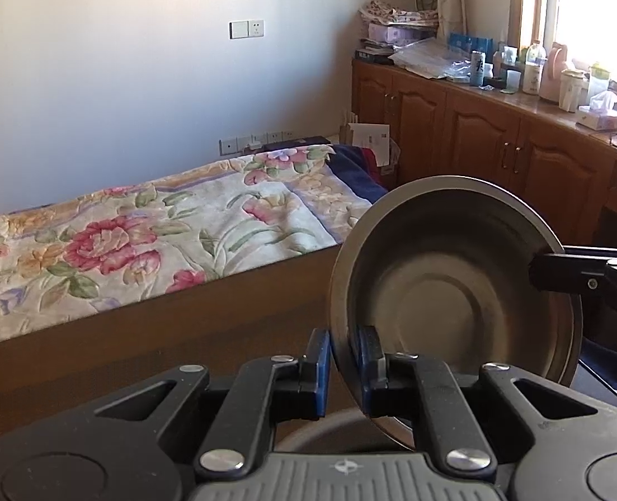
1. Does the spot at [570, 124] sit beyond the 700 mm mark from the camera? True or false?
True.
2. What distance separates the spot at [110, 71] from the spot at [446, 448]? Roughly is fine.
2049 mm.
3. For this image, determine the depth of the spot at [60, 183]. Roughly is fine.
1793 mm.
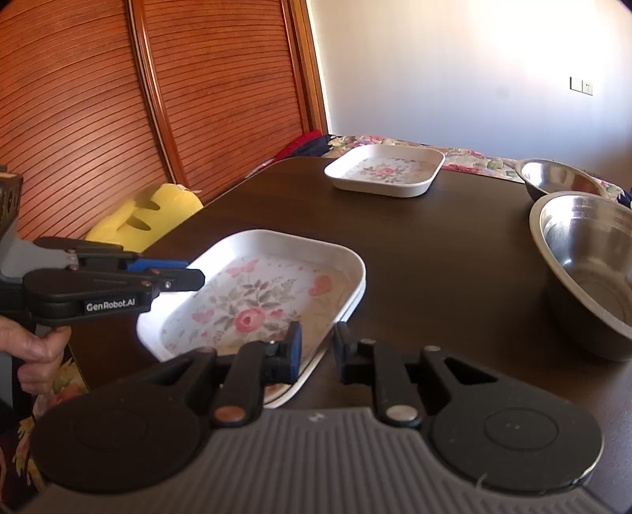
4. Does the spot at [336, 299] sit beyond the 400 mm mark from the camera? True or false?
False.
5. What distance separates the spot at [511, 122] from the spot at [174, 186]? Roughly is fine.
1958 mm.
6. For this image, determine the depth of the spot at [174, 186]. Roughly is fine.
706 mm.
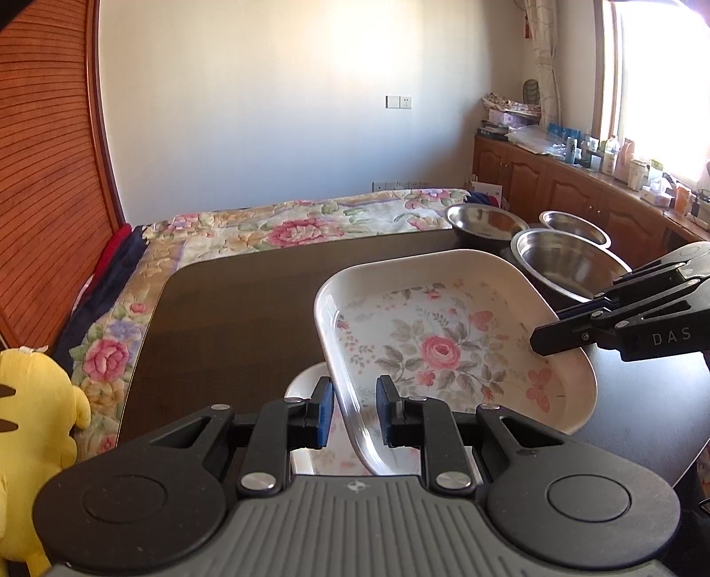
7. Does the spot at [546, 232] sit beyond the 900 mm mark from the camera? True or false?
False.
8. What distance separates the spot at [403, 223] from the spot at [258, 379]? Roughly is fine.
1024 mm.
9. For this image, determine the depth of the spot at [356, 80]. Roughly is fine.
1697 mm.
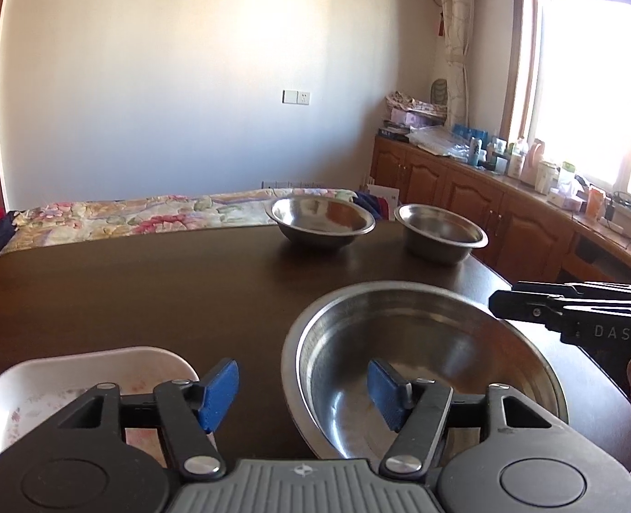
10. Does the spot at [328, 160] sit beyond the 3200 mm mark from the camera? True or false?
False.
11. What distance separates the spot at [513, 274] from the spot at [392, 36]? Roughly is fine.
1739 mm.
12. For this image, determine the depth of the spot at [471, 176]. Roughly is fine.
1492 mm.
